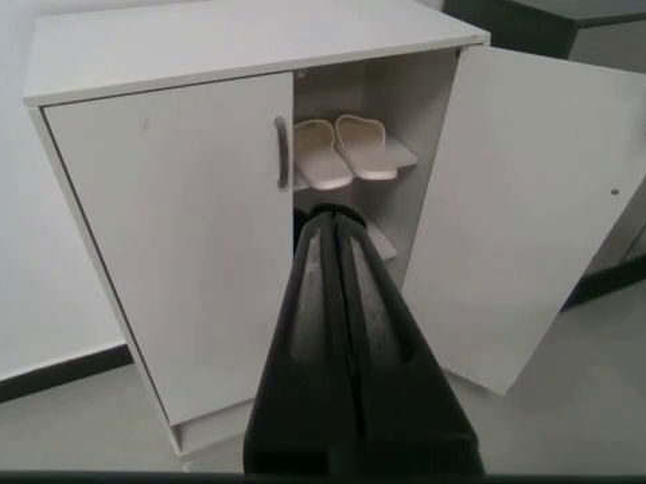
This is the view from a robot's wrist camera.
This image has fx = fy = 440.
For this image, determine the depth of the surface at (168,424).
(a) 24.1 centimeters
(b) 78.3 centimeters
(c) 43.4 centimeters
(b)
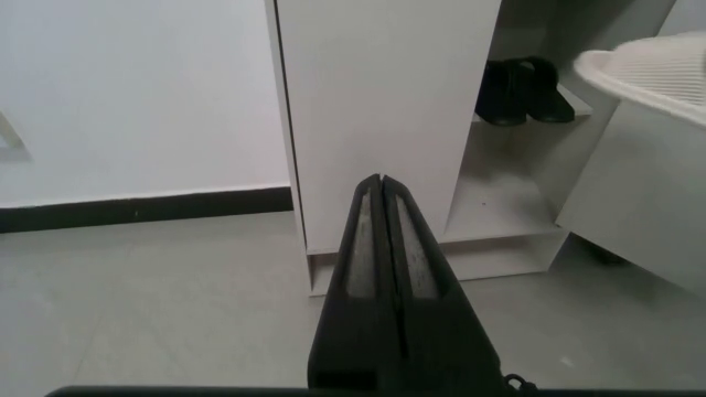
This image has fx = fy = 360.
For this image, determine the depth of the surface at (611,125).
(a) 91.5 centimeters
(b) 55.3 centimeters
(b)
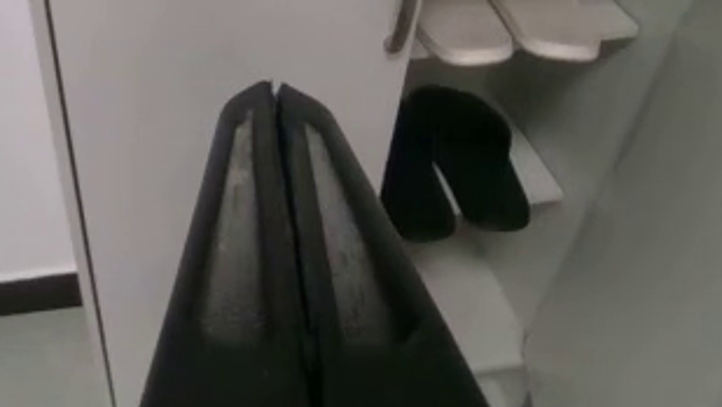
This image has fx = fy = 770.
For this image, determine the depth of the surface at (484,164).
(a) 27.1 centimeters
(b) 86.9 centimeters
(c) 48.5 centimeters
(b)
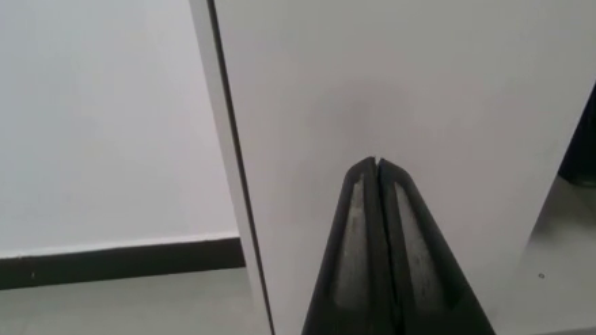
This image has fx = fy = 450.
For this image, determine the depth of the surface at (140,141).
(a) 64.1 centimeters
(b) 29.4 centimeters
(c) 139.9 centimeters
(a)
